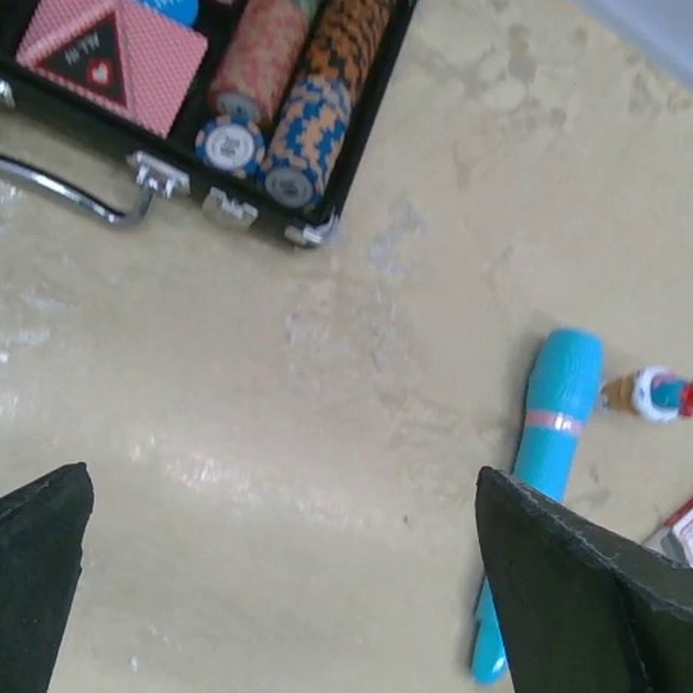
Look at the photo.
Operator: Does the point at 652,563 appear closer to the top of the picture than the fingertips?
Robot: No
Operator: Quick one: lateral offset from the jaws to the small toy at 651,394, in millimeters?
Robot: Right: 232mm
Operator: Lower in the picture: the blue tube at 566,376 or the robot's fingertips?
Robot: The robot's fingertips
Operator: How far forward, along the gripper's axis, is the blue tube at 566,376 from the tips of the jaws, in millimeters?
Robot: 200mm
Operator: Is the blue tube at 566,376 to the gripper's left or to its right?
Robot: Right
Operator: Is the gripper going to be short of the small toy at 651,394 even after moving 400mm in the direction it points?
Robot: No
